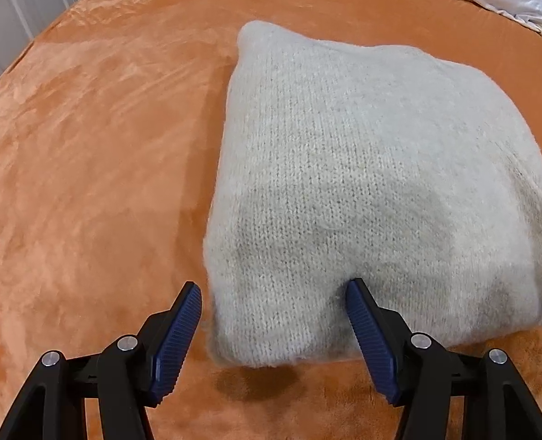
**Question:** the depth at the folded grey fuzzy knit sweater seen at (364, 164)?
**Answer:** 12.1 cm

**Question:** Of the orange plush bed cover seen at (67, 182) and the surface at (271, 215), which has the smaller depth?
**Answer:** The surface at (271, 215)

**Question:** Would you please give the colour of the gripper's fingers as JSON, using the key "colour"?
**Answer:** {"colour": "black"}

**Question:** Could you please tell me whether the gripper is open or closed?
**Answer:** The gripper is open, with its two dark fingers spread apart.

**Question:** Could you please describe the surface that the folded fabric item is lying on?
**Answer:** It is lying on a soft, orange-brown fabric surface.

